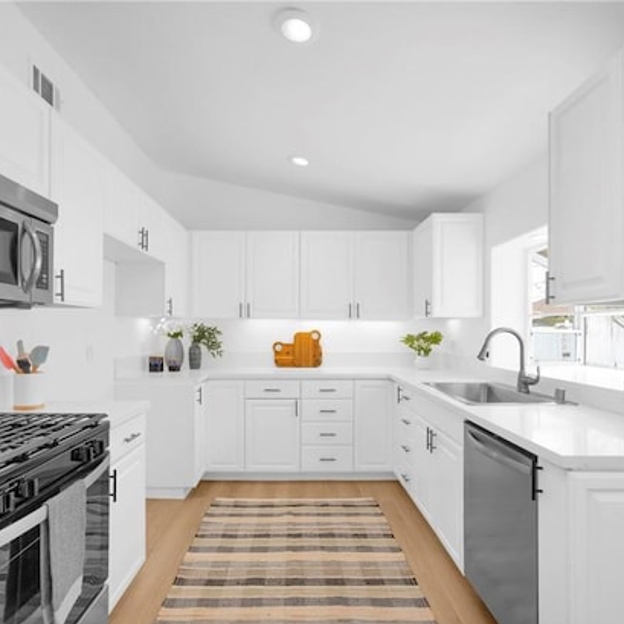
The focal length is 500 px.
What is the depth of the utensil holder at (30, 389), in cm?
215.0
